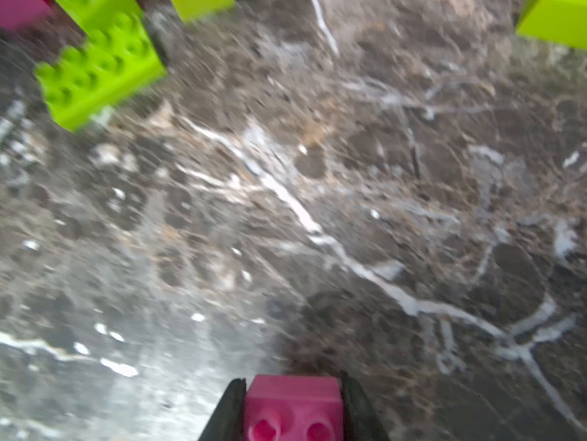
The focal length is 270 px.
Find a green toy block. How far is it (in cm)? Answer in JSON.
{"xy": [97, 74], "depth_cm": 14.4}
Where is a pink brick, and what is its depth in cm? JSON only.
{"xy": [13, 3], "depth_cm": 15.7}
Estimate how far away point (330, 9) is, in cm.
14.6
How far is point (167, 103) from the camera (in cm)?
14.9
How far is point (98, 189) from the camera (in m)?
0.146
